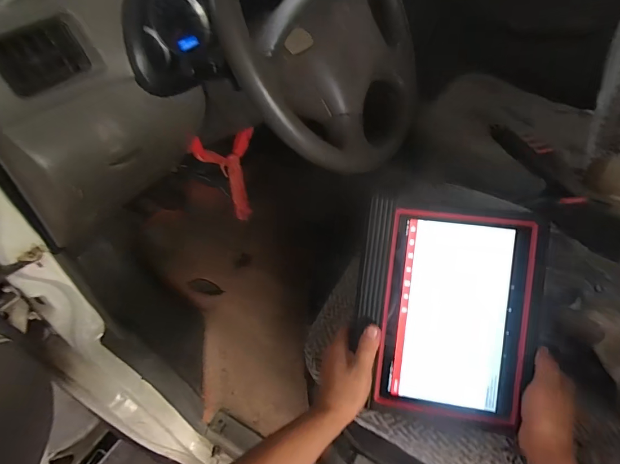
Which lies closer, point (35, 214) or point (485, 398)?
point (485, 398)

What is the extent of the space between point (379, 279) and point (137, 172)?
1.281 feet

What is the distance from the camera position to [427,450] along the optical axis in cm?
49.7

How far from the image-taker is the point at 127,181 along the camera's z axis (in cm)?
57.6

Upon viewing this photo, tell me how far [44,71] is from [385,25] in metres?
0.47

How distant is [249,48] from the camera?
38.2cm

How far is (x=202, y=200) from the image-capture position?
1081 millimetres

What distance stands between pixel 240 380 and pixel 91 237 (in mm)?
473

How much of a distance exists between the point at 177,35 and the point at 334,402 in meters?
0.59

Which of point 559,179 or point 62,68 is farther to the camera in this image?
point 559,179

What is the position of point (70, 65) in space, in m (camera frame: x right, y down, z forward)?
(-0.287, -0.200, 0.459)

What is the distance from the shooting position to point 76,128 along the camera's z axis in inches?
17.62

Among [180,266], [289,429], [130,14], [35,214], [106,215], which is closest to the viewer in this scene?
[289,429]

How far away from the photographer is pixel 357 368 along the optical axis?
1.494 ft

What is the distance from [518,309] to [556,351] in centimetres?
17.9

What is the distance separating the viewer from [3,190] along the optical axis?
19.53 inches

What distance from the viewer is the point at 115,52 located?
46.0 centimetres

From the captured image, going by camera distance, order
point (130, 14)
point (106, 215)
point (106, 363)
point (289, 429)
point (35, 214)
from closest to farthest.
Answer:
point (289, 429) < point (130, 14) < point (35, 214) < point (106, 215) < point (106, 363)

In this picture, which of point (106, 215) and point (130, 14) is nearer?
point (130, 14)

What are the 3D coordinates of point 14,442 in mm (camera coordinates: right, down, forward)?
(-426, 304, 553)

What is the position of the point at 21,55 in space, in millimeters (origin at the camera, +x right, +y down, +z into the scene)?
(-309, -190, 411)

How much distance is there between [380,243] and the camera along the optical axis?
475mm
